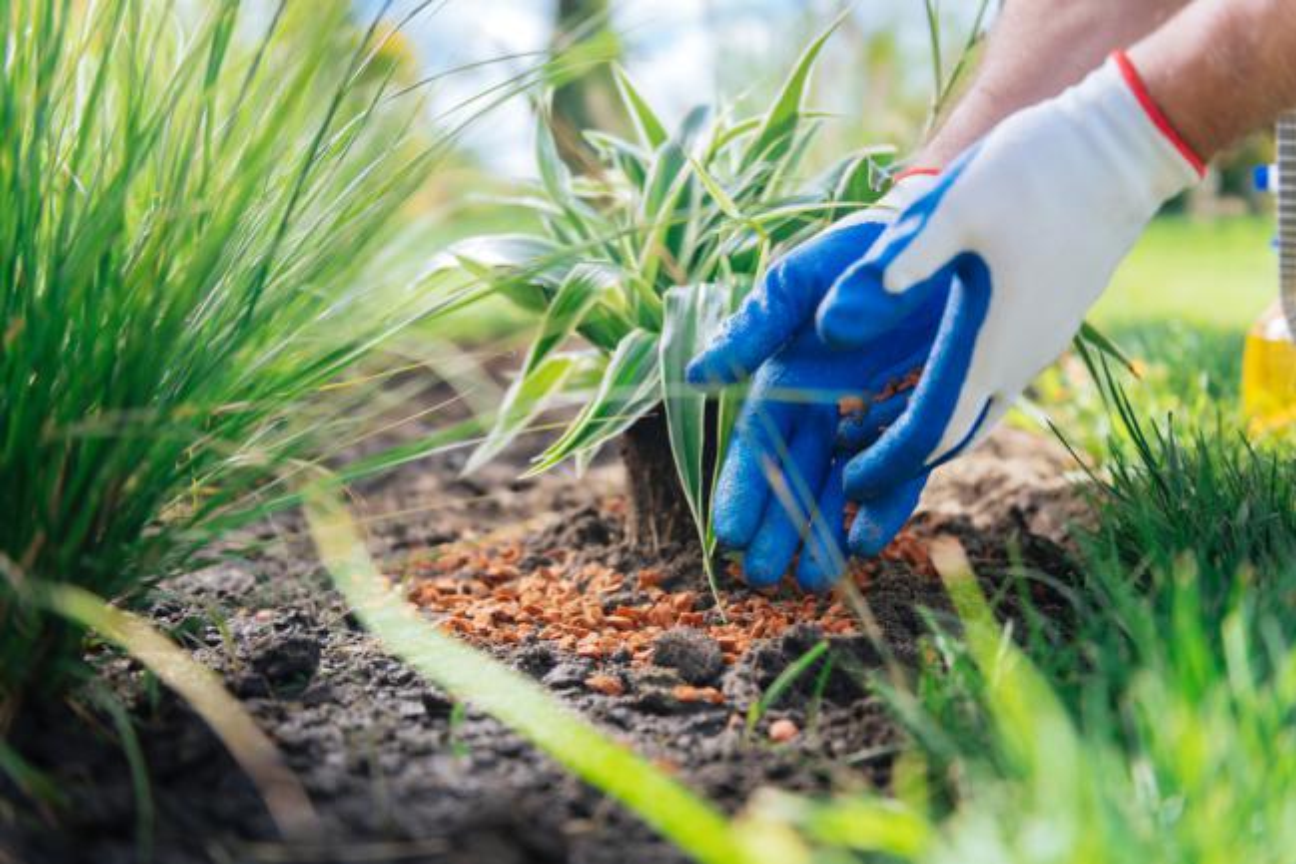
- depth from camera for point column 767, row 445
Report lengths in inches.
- About 35.0 inches from the camera.
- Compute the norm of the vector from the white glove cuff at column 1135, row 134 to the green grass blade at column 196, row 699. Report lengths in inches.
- Just about 17.5 inches.
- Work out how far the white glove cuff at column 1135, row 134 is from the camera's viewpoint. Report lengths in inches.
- Its depth is about 32.3 inches.
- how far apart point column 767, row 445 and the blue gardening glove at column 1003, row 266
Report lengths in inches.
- It comes to 5.5 inches.
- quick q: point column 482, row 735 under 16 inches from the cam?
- No.
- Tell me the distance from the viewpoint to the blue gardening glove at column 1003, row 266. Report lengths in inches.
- Roughly 32.4 inches.
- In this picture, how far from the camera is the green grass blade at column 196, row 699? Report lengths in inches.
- 29.6 inches.
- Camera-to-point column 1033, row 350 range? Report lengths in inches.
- Approximately 33.2 inches.
